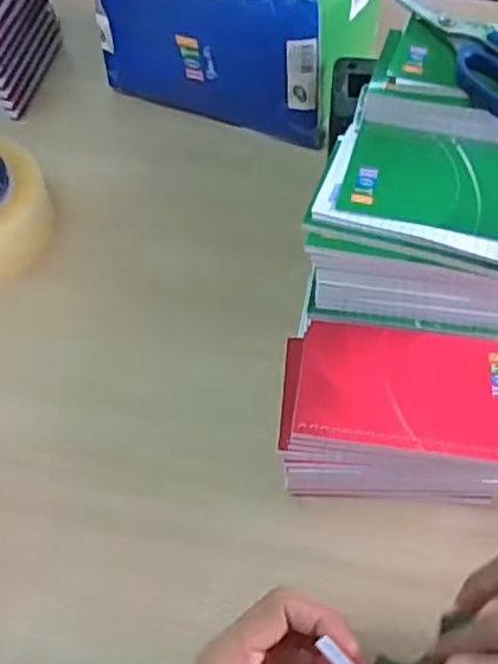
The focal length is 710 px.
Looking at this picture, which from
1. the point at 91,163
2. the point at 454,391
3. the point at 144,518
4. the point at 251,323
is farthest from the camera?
the point at 91,163

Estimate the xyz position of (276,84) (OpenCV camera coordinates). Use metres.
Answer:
(0.024, -0.209, 0.600)

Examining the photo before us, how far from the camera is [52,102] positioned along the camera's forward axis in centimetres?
72.1

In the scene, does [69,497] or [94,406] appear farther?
[94,406]

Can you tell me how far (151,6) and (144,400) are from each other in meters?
0.324

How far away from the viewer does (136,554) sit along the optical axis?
1.414 ft

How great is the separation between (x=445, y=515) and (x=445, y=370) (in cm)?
10.1

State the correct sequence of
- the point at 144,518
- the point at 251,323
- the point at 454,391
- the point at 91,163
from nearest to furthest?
the point at 454,391 < the point at 144,518 < the point at 251,323 < the point at 91,163

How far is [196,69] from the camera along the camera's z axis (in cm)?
61.4

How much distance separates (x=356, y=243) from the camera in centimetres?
41.4

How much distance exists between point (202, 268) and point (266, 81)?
16.9cm

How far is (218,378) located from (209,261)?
13.0cm

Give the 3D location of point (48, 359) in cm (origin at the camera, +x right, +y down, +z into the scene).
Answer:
(-14.3, 2.0, 51.3)

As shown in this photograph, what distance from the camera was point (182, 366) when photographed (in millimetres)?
512

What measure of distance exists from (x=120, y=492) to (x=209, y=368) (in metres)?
0.114

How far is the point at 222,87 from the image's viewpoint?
24.73 inches

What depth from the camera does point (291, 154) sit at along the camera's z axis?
2.115 feet

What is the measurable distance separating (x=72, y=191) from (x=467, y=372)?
39.9 cm

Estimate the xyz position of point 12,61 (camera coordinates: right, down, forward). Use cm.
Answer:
(-21.9, -25.2, 67.5)

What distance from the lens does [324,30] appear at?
0.562 meters

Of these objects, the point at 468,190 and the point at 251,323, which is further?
the point at 251,323

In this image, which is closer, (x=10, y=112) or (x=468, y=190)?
(x=468, y=190)

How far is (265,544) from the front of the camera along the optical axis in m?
0.445
